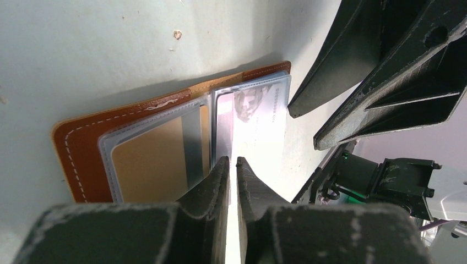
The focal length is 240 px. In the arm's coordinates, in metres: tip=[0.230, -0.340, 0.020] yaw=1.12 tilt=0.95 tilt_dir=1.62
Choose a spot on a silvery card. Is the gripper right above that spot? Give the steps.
Silvery card: pixel (259, 117)
Going straight down, the gripper lands at: (216, 153)
Gap right in the picture: about 0.030 m
Gap up in the picture: about 0.019 m
Picture right, in the arm's axes = (cos(yaw), sin(yaw)) = (cos(1.12), sin(1.12)) = (0.436, 0.900)
Picture up, in the arm's axes = (-sin(yaw), cos(yaw)) = (-0.900, 0.436)
Move = gap right * picture right + gap up * picture up = 0.030 * (0.436, 0.900) + 0.019 * (-0.900, 0.436) = (-0.004, 0.035) m
New position = tip + move = (0.230, -0.340) + (-0.004, 0.035) = (0.226, -0.305) m
Distance to move = sqrt((-0.004)^2 + 0.035^2) = 0.035 m
Lined up (within 0.02 m)? 0.035 >= 0.02, so no
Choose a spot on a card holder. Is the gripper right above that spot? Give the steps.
Card holder: pixel (83, 143)
Going straight down, the gripper lands at: (216, 153)
Gap right in the picture: about -0.073 m
Gap up in the picture: about 0.043 m
Picture right, in the arm's axes = (cos(yaw), sin(yaw)) = (cos(1.12), sin(1.12)) = (0.436, 0.900)
Picture up, in the arm's axes = (-sin(yaw), cos(yaw)) = (-0.900, 0.436)
Move = gap right * picture right + gap up * picture up = -0.073 * (0.436, 0.900) + 0.043 * (-0.900, 0.436) = (-0.071, -0.047) m
New position = tip + move = (0.230, -0.340) + (-0.071, -0.047) = (0.159, -0.387) m
Distance to move = sqrt((-0.071)^2 + (-0.047)^2) = 0.085 m
Lined up (within 0.02 m)? 0.085 >= 0.02, so no
